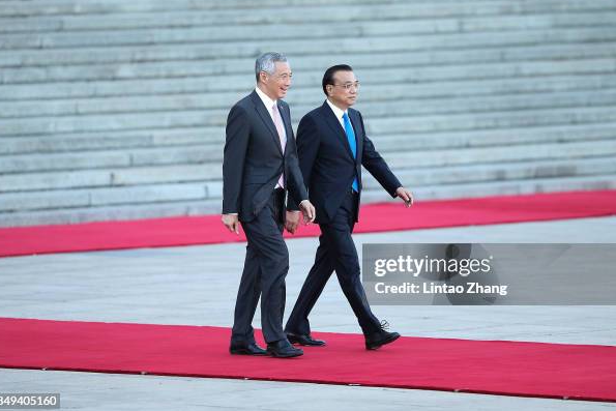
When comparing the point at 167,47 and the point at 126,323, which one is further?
the point at 167,47

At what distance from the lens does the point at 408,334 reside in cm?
2053

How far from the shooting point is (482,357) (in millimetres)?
18126

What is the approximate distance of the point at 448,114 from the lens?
1905 inches

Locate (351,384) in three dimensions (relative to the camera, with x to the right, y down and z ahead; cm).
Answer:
(21, 87, 1648)

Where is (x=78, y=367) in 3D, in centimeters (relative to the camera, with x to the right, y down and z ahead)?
(-120, 84, 1783)

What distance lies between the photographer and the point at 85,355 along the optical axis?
1877 cm

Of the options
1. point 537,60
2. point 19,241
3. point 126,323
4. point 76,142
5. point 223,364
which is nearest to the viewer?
point 223,364

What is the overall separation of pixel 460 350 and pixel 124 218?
20781mm

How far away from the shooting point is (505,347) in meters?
19.0

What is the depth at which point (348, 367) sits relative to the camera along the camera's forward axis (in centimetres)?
1769

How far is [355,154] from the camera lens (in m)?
19.8

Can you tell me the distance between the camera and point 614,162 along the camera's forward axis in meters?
47.7

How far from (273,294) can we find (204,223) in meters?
19.5

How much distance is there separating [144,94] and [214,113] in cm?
97

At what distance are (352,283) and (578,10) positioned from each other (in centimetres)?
3576

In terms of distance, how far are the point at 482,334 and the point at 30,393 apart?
486 centimetres

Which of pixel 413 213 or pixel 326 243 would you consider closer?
pixel 326 243

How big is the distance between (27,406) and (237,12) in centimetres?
3438

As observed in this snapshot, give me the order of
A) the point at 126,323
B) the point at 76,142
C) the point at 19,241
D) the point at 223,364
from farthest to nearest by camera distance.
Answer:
the point at 76,142, the point at 19,241, the point at 126,323, the point at 223,364

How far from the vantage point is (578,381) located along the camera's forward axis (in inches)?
640

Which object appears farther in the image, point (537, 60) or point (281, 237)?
point (537, 60)

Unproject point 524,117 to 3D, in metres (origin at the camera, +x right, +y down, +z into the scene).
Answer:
(3.11, -1.27, 49.10)
